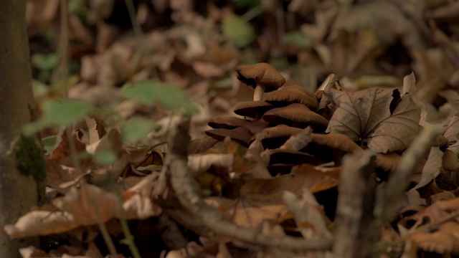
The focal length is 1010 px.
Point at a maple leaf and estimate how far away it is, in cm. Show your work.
Location: (376, 118)
Opposite edges: (335, 111), (418, 125)
Size in pixels = √((418 − 335)² + (125 − 111)²) = 84 px
Physical size ≈ 5.9 cm
Depth = focal length × physical size ÷ size in pixels = 1010 × 5.9 ÷ 84 = 70.9 cm
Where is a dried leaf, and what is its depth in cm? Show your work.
Location: (82, 211)
Opposite edges: (6, 226), (149, 198)
Size in pixels = √((149 − 6)² + (226 − 198)²) = 146 px
Physical size ≈ 9.1 cm
Depth = focal length × physical size ÷ size in pixels = 1010 × 9.1 ÷ 146 = 63.0 cm
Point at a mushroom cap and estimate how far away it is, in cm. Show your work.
Location: (296, 117)
Opposite edges: (265, 113), (328, 121)
Size in pixels = √((328 − 265)² + (121 − 113)²) = 64 px
Physical size ≈ 4.3 cm
Depth = focal length × physical size ÷ size in pixels = 1010 × 4.3 ÷ 64 = 67.9 cm
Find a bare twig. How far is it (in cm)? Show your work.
Location: (210, 213)
Opposite edges: (166, 158), (328, 249)
Size in pixels = √((328 − 166)² + (249 − 158)²) = 186 px
Physical size ≈ 10.9 cm
Depth = focal length × physical size ÷ size in pixels = 1010 × 10.9 ÷ 186 = 59.2 cm
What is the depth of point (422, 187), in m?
0.690
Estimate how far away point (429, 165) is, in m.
0.687
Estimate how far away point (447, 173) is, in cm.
72.6
